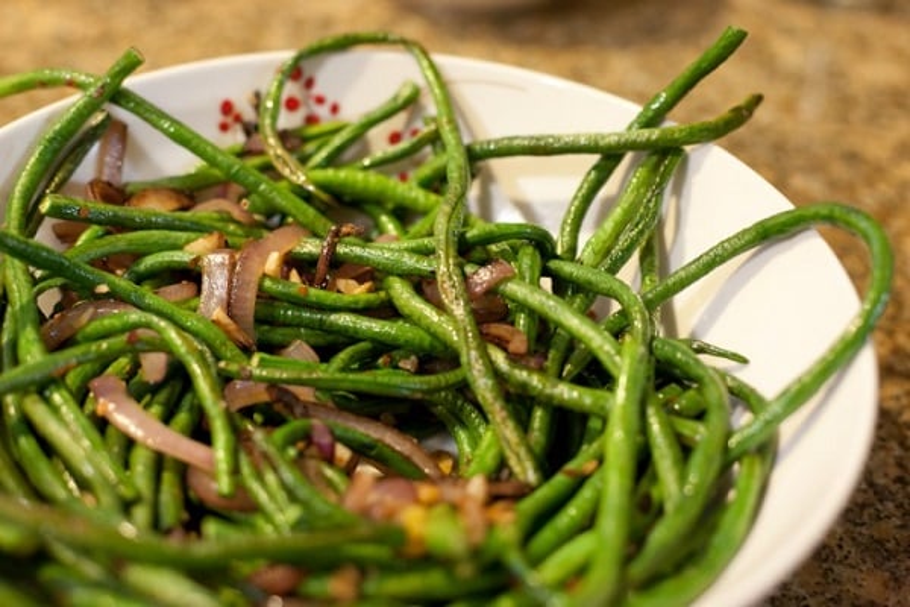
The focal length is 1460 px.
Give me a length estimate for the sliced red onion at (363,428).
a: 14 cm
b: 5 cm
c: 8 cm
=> b
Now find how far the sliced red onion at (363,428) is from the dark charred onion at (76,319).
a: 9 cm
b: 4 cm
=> a
